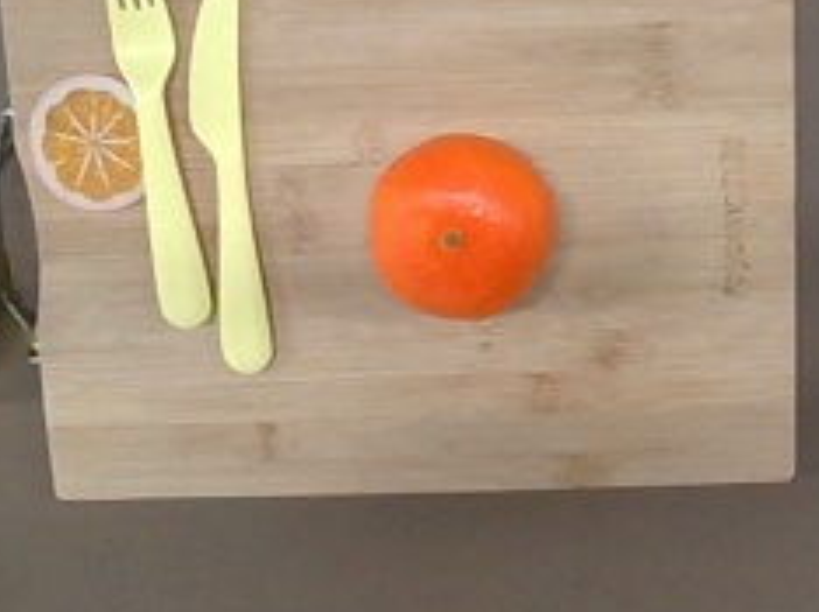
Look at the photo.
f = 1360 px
Query: Compared to 8 centimetres, is the orange at column 85, row 155 wider?
Result: No
Query: Depth reading at the wooden cutting board? (Unit: centimeters)
Result: 56.5
